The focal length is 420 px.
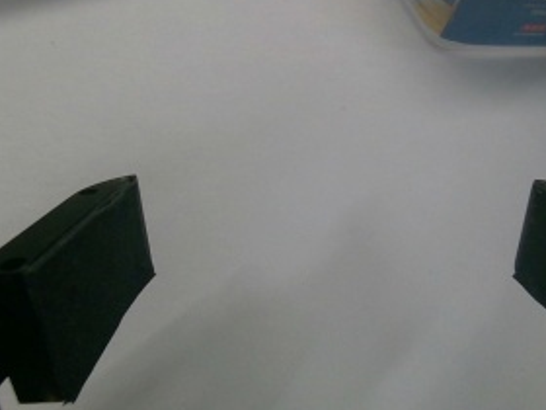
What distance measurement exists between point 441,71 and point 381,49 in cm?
3.5

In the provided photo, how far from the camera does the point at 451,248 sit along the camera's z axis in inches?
6.26

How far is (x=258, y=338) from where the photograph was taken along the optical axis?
0.427ft

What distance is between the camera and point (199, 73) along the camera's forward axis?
0.193 m

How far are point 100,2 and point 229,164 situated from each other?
113 millimetres

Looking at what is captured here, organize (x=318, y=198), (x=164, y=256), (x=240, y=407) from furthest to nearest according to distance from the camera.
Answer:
1. (x=318, y=198)
2. (x=164, y=256)
3. (x=240, y=407)

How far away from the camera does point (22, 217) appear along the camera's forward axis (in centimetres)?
14.2

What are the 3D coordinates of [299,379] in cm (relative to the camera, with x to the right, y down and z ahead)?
(0.8, 5.2, 12.5)

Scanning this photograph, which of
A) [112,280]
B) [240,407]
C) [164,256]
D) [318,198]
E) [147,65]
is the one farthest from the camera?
[147,65]

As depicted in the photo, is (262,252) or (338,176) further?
(338,176)

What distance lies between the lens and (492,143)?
0.197 meters

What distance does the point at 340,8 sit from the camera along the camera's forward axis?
0.789ft

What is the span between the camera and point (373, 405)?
0.123 metres

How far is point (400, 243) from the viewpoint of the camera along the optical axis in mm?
157

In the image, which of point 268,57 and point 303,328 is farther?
point 268,57

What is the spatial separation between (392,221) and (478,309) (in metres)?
0.044

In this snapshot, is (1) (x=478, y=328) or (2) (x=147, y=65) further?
(2) (x=147, y=65)

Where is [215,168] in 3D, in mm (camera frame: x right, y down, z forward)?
(-22, -14, 164)

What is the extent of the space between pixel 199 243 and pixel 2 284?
83 mm

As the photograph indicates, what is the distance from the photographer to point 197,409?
117 millimetres

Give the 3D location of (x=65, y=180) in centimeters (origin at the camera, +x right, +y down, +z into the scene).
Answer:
(-7.2, -0.8, 15.2)

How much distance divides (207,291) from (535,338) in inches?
4.55
